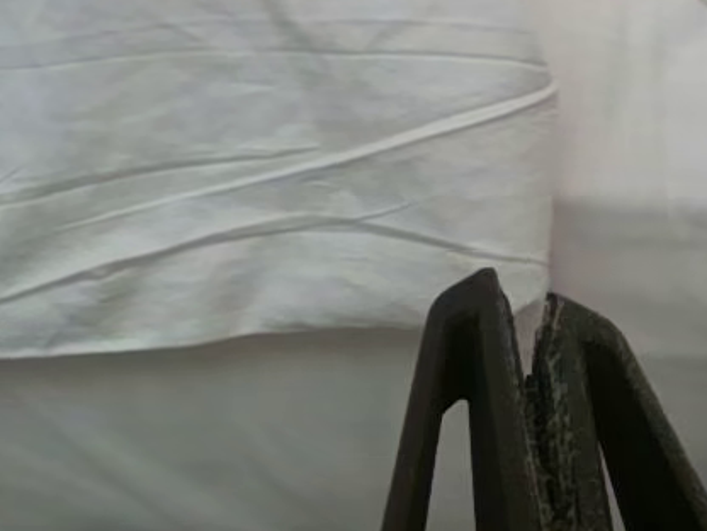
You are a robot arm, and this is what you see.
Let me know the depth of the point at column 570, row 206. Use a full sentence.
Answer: The camera depth at the point at column 570, row 206 is 35.7 centimeters.
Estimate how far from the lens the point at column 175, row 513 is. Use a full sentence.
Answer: From the look of it, the point at column 175, row 513 is 46.5 centimeters from the camera.
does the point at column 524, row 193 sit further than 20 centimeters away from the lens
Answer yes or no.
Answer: yes
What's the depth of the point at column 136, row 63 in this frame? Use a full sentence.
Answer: The point at column 136, row 63 is at a depth of 34.0 centimeters.
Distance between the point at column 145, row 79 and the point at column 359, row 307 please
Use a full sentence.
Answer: In the real scene, the point at column 145, row 79 and the point at column 359, row 307 are separated by 9.4 centimeters, point to point.
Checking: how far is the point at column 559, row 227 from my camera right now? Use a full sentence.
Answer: The photo places the point at column 559, row 227 at a depth of 36.1 centimeters.
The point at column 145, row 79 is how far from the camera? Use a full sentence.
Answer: Relative to the camera, the point at column 145, row 79 sits at a depth of 34.1 centimeters.
